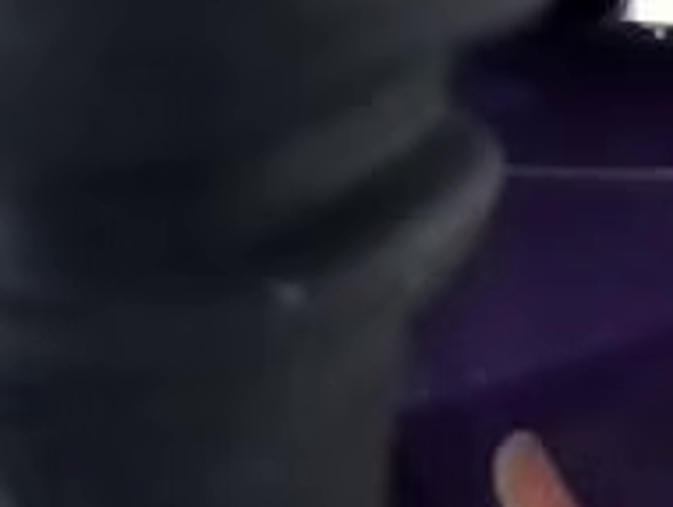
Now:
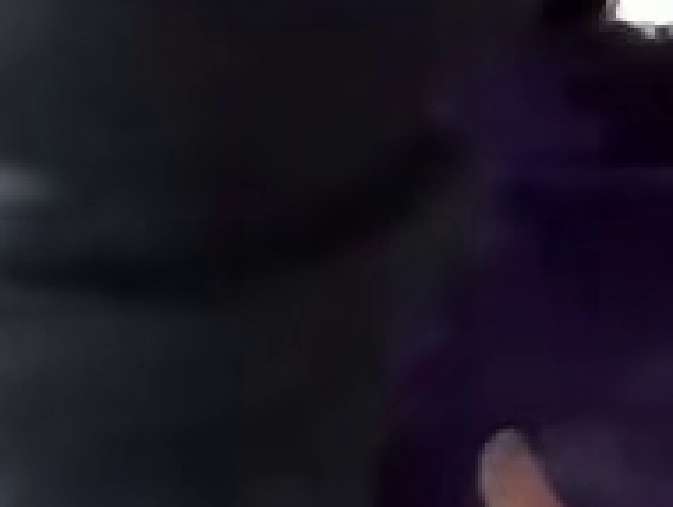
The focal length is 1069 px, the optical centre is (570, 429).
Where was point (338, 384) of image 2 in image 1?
on the gripper
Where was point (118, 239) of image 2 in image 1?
on the gripper
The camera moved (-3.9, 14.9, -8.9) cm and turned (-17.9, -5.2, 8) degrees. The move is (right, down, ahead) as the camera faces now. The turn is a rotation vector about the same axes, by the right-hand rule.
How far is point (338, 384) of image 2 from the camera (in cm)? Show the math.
Same point in image 1: it moves with the camera, so can't triangulate
Depth: about 5.8 cm
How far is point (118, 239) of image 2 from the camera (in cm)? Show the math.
Same point in image 1: it moves with the camera, so can't triangulate
Depth: about 4.6 cm
